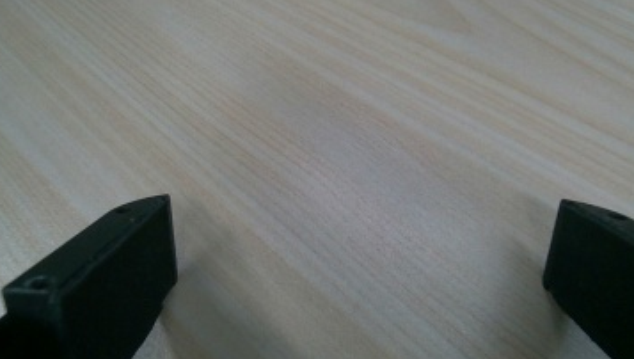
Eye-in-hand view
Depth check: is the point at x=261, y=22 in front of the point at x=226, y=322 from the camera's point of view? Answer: no
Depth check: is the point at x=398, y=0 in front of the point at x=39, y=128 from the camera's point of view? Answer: no
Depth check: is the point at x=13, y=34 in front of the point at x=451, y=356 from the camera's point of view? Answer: no
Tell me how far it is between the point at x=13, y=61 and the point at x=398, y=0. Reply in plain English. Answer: Approximately 13.9 cm.
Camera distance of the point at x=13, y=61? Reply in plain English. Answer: About 13.4 cm.
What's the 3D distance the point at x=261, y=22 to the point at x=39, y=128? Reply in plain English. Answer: They're about 8.1 cm apart.
